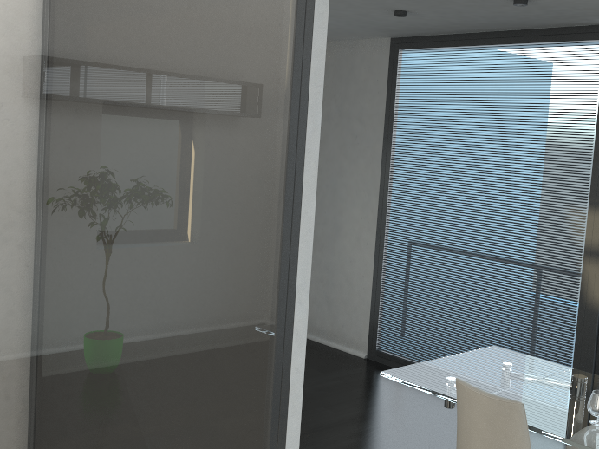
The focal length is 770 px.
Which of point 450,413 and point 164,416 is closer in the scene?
point 164,416

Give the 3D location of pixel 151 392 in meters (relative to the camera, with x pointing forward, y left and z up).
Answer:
(1.85, 0.35, -0.40)

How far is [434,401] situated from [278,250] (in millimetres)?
3832

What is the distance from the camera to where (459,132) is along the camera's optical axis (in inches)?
226

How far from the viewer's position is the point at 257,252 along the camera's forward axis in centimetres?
200

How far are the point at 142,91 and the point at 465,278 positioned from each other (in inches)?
173

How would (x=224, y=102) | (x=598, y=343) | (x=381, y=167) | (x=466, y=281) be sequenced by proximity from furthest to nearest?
(x=381, y=167) → (x=466, y=281) → (x=598, y=343) → (x=224, y=102)

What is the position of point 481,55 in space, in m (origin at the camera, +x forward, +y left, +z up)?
(5.58, -1.34, 1.25)

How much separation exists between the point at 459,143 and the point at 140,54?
14.3ft

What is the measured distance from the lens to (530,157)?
5312mm

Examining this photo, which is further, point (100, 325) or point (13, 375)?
point (100, 325)

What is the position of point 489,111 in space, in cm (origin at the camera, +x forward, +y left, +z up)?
(556, -139, 83)

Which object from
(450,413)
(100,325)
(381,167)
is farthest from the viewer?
(381,167)

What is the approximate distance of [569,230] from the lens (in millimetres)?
5094

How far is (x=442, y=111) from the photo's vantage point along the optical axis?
5880 millimetres

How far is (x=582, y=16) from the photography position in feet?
15.3

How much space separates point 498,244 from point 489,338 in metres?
0.69

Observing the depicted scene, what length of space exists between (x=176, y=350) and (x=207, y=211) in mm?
345

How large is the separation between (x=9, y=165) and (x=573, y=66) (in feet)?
14.2

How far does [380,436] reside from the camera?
4.83 meters

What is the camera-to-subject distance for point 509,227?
5437 millimetres

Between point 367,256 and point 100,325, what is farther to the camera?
point 367,256

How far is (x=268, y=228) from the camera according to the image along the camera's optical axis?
2.02m
